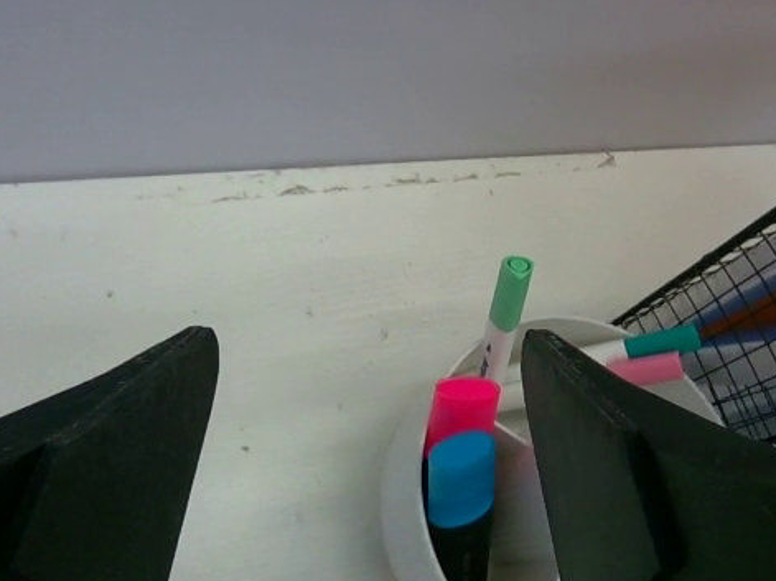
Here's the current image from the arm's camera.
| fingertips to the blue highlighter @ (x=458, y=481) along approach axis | 6 mm. |
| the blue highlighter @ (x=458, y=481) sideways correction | 30 mm to the right. |
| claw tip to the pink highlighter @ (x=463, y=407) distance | 101 mm. |
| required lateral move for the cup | Right. |
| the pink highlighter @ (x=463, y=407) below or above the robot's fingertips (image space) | Below. |
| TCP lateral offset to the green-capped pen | 52 mm to the right. |
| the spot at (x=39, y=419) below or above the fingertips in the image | Below. |
